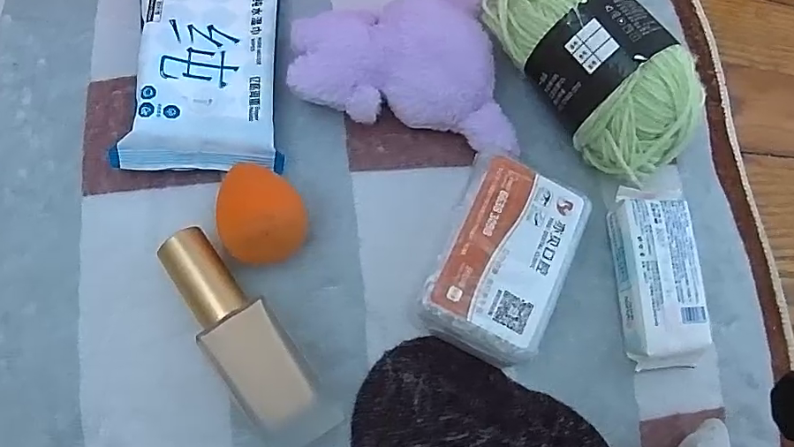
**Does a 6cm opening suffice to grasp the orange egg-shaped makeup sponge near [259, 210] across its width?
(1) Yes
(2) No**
1

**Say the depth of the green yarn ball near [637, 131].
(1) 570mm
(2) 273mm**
2

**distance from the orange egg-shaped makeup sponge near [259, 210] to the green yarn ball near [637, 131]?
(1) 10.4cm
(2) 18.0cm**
2

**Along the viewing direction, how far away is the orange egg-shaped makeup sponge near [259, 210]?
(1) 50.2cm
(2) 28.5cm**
2

